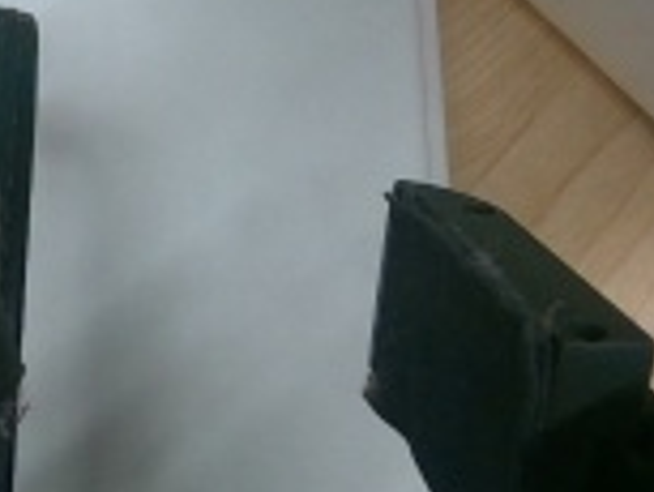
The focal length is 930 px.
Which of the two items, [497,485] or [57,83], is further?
[57,83]

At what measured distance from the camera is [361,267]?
0.171 meters

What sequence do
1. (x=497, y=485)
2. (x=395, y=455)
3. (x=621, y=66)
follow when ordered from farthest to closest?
1. (x=621, y=66)
2. (x=395, y=455)
3. (x=497, y=485)

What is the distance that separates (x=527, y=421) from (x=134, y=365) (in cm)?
9.5

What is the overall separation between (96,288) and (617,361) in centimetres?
10.6

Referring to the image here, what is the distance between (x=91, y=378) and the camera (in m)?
0.161

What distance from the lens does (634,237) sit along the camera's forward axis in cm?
19.8

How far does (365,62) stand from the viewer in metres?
0.179

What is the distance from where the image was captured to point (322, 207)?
0.172 m

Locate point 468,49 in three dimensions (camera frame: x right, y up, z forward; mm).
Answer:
(28, 41, 206)

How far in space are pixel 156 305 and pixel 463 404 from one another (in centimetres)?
8.5

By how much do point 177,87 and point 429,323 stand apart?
0.093 meters

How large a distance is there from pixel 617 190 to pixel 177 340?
9.4 cm

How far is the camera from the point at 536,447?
8.2cm

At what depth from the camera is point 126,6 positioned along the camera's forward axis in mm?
177

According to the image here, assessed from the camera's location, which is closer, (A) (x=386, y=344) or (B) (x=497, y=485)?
(B) (x=497, y=485)

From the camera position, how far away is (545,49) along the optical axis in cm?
20.7

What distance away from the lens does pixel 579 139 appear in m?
0.203

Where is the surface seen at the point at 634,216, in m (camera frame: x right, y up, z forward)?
(0.058, 0.006, 0.199)

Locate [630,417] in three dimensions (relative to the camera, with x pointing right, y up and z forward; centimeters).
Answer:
(2.3, -1.4, 8.2)

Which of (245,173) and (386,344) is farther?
(245,173)

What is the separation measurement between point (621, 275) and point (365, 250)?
0.055 m

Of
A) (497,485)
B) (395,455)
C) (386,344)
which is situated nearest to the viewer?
(497,485)
